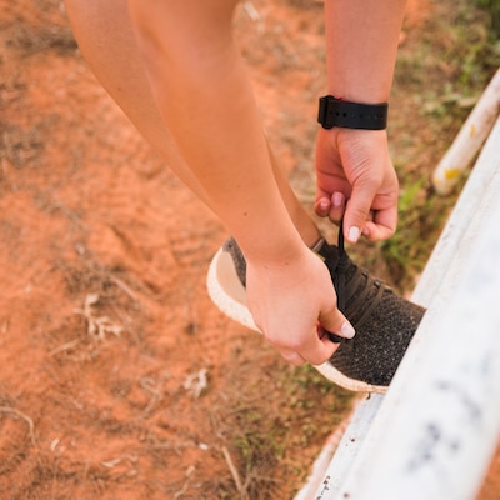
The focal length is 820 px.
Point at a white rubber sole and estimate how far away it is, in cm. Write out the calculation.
Pixel: (241, 315)
Endpoints: (208, 274), (381, 394)
Size in the image = √((381 − 208)² + (394 − 274)²) = 211 px
Physical size ≈ 20.8 cm
Depth = focal length × physical size / size in the image = 820 × 20.8 / 211 = 80.8 cm
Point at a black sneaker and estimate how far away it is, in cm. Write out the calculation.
Pixel: (355, 303)
Endpoints: (213, 263), (408, 345)
Size in the image = √((408 − 213)² + (345 − 263)²) = 212 px
Physical size ≈ 20.4 cm
Depth = focal length × physical size / size in the image = 820 × 20.4 / 212 = 78.9 cm
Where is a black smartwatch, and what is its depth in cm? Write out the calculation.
Pixel: (351, 114)
Endpoints: (318, 111), (386, 118)
Size in the image = √((386 − 318)² + (118 − 111)²) = 68 px
Physical size ≈ 6.5 cm
Depth = focal length × physical size / size in the image = 820 × 6.5 / 68 = 78.4 cm
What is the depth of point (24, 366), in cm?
93.3
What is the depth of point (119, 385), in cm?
95.4
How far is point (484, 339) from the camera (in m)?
0.44
